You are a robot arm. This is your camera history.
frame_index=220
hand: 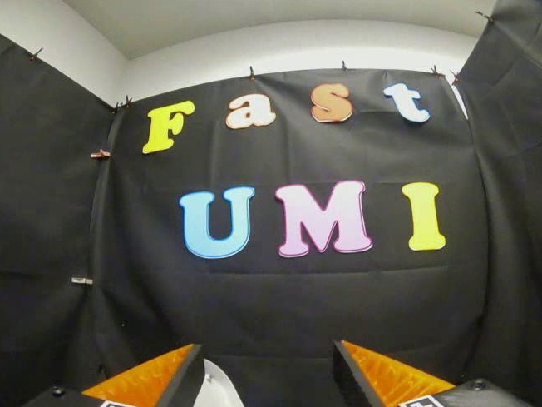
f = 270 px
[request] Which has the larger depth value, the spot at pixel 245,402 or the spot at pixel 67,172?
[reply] the spot at pixel 67,172
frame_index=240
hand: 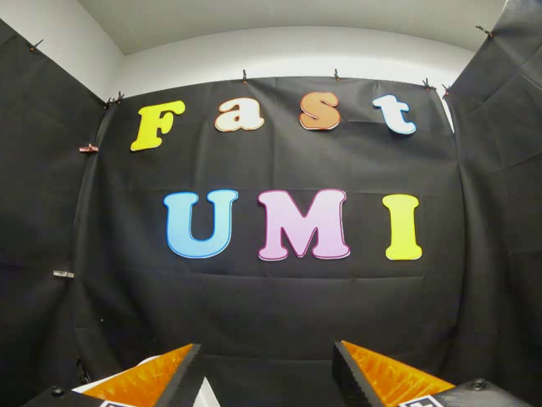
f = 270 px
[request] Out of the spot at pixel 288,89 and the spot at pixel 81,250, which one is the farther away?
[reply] the spot at pixel 288,89
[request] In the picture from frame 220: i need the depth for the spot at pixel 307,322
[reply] approx. 884 millimeters
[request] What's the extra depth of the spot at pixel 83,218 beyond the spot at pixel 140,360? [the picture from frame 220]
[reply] approx. 227 millimeters
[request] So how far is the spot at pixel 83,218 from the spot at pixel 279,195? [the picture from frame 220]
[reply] approx. 1022 millimeters
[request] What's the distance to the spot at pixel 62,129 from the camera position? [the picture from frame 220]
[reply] approx. 1154 millimeters
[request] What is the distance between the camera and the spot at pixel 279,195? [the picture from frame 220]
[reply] approx. 1105 millimeters
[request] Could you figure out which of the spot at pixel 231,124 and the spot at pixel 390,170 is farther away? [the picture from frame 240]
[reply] the spot at pixel 231,124
